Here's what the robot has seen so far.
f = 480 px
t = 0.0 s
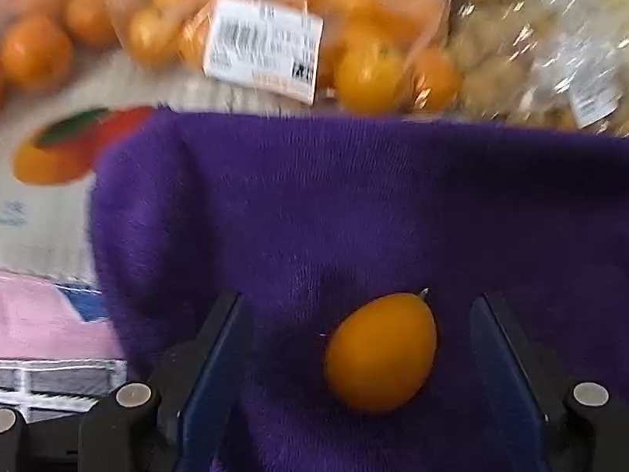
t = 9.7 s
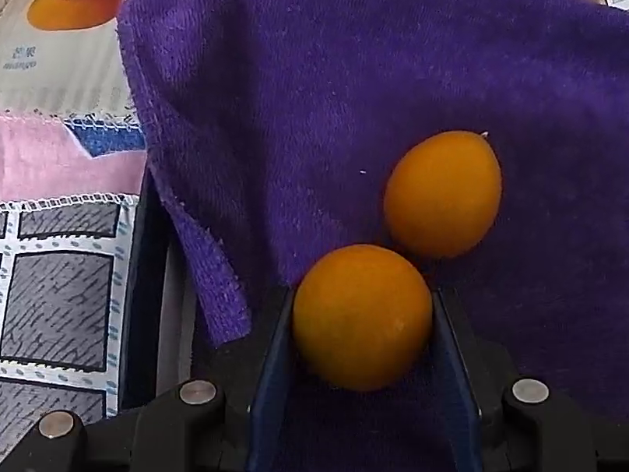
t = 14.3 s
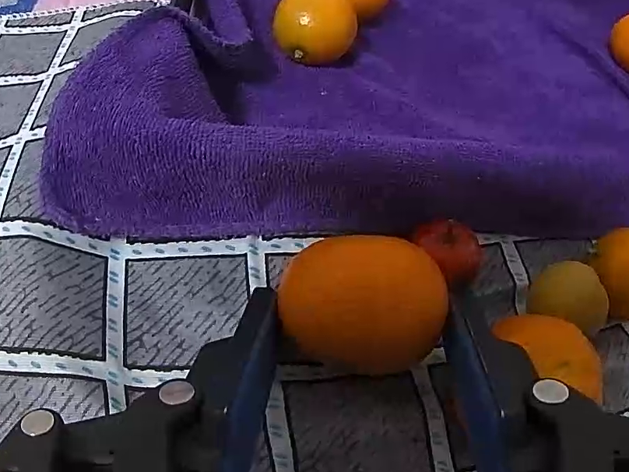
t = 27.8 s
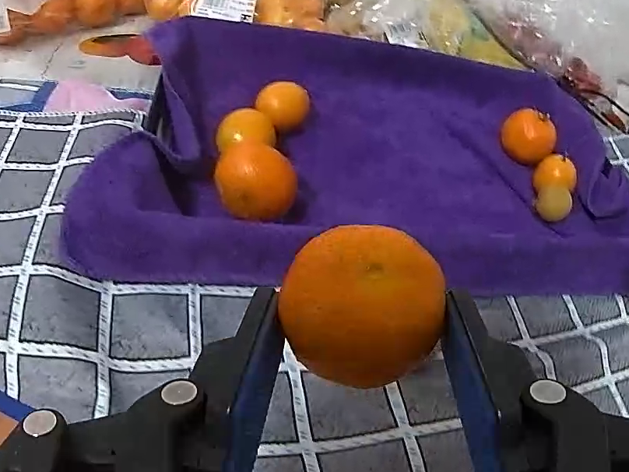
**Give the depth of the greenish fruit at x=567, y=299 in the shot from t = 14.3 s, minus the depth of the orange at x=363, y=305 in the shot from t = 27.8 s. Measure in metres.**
0.028

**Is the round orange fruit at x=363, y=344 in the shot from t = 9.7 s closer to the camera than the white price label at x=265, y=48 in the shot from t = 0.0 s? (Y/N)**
Y.

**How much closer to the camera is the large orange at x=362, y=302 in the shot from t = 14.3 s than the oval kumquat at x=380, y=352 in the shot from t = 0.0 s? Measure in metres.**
0.032

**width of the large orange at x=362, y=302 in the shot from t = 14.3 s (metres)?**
0.039

